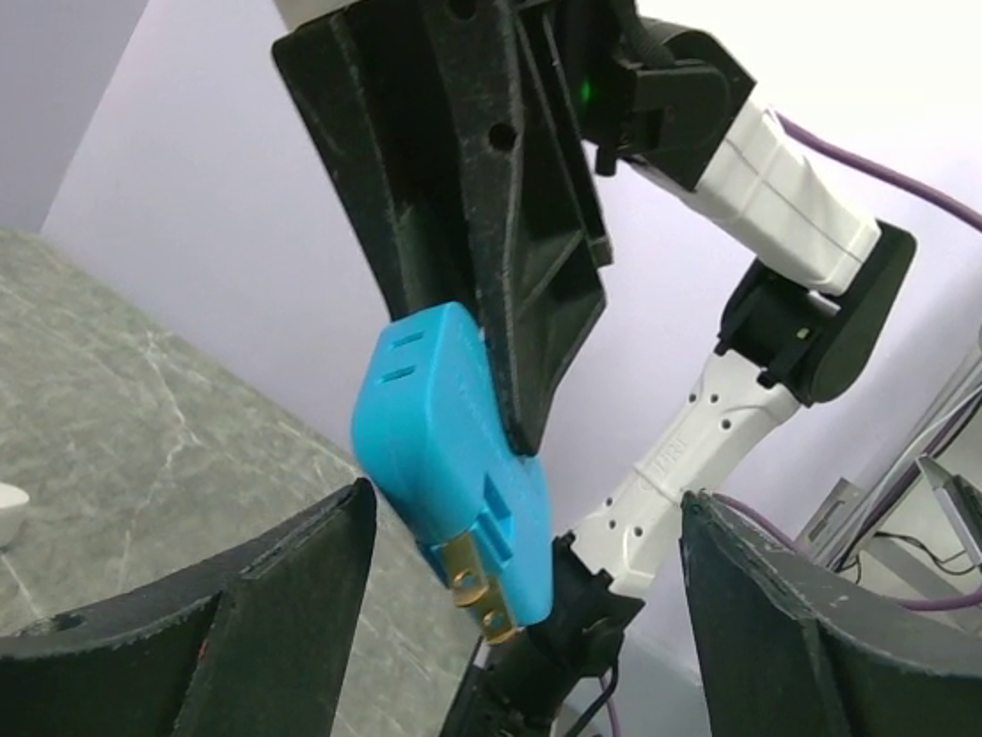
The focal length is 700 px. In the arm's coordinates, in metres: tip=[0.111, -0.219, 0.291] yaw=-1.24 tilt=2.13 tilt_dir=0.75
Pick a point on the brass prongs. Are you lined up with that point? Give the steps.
Brass prongs: at (485, 585)
Going straight down, the gripper lands at: (517, 514)
Gap right in the picture ~ 0.001 m
Gap up in the picture ~ -0.016 m
Picture right, in the arm's axes = (cos(yaw), sin(yaw)) = (cos(-1.24), sin(-1.24)) = (0.325, -0.946)
Picture up, in the arm's axes = (-sin(yaw), cos(yaw)) = (0.946, 0.325)
Move = gap right * picture right + gap up * picture up = 0.001 * (0.325, -0.946) + (-0.016) * (0.946, 0.325) = (-0.015, -0.006) m
Target = tip + move = (0.111, -0.219) + (-0.015, -0.006) = (0.096, -0.225) m
Distance to move = sqrt((-0.015)**2 + (-0.006)**2) = 0.016 m
Lined up (within 0.02 m)? 0.016 < 0.02, so yes
